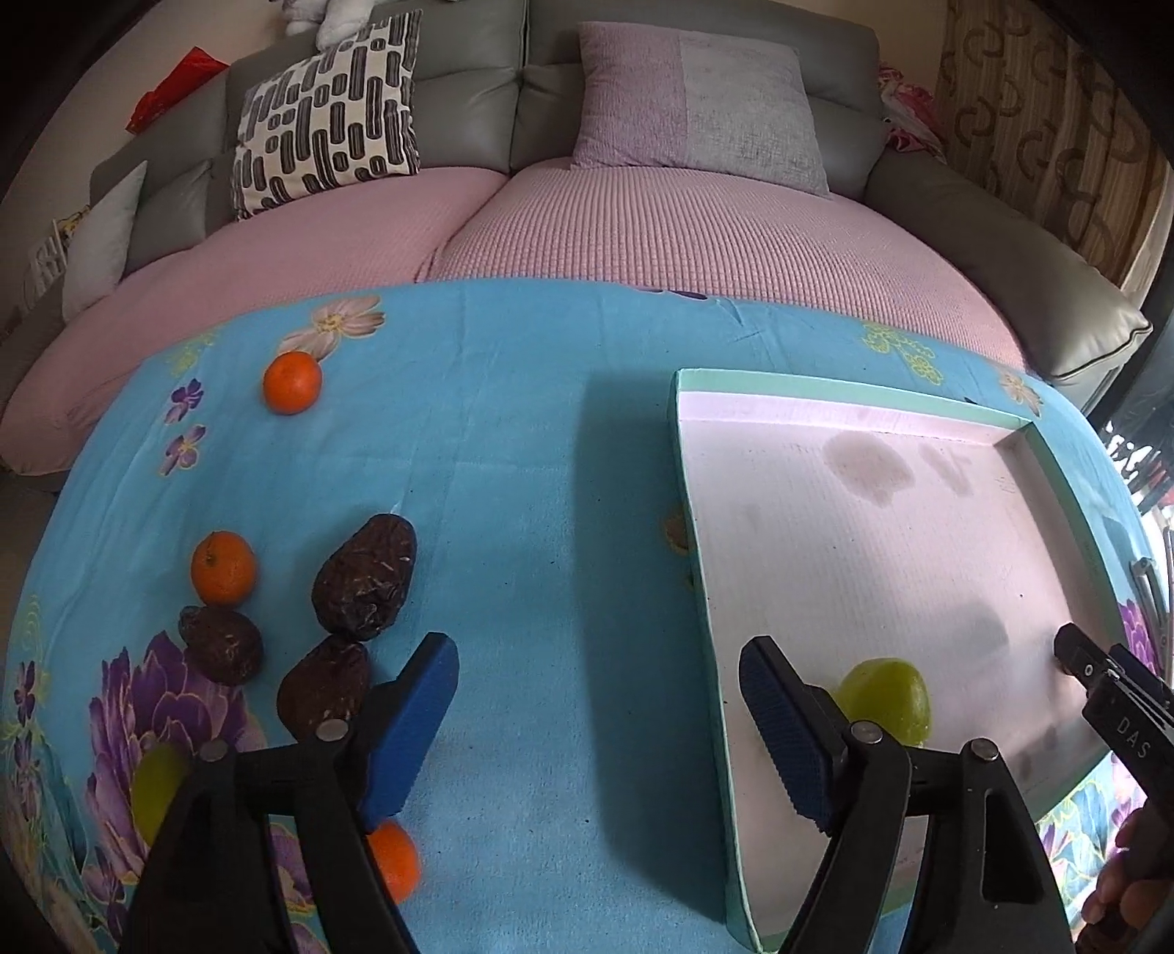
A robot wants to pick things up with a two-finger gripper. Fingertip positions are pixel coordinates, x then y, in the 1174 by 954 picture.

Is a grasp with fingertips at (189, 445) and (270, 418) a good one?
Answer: No

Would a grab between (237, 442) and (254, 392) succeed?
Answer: No

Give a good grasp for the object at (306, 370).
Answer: [[252, 406], [350, 382]]

